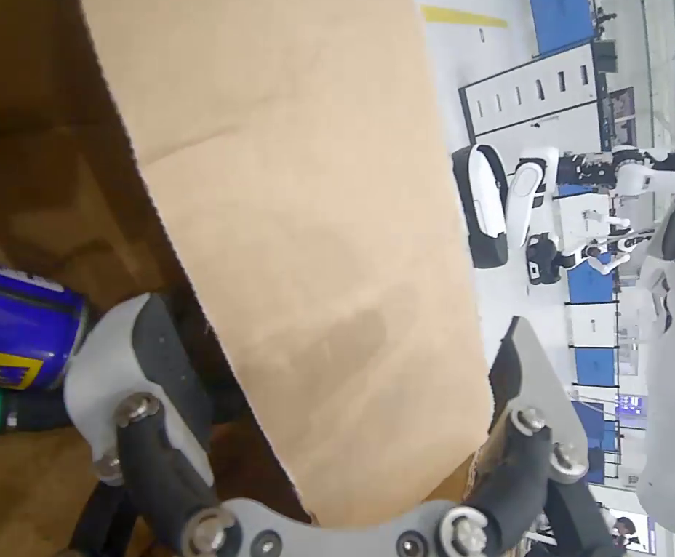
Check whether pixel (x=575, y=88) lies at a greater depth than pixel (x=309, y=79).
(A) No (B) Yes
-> B
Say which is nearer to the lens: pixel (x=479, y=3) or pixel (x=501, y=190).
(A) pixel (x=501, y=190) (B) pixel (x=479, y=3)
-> A
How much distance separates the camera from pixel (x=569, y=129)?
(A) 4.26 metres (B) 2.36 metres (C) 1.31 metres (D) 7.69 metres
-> B
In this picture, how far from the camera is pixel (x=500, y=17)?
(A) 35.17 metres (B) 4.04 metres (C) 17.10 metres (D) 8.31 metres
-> B
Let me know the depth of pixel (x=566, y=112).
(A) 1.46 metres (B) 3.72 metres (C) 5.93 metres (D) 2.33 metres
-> D
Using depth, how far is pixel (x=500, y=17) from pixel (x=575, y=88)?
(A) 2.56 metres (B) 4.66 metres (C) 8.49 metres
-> A
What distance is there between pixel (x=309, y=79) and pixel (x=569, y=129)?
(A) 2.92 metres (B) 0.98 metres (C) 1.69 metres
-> A
